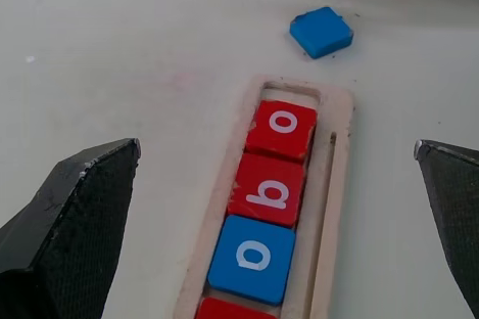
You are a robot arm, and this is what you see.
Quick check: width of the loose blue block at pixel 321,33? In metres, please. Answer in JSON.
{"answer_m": 0.034}

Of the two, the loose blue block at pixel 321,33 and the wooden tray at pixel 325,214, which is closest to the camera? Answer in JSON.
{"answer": "wooden tray"}

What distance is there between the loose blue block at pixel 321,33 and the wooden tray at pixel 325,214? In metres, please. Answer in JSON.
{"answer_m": 0.118}

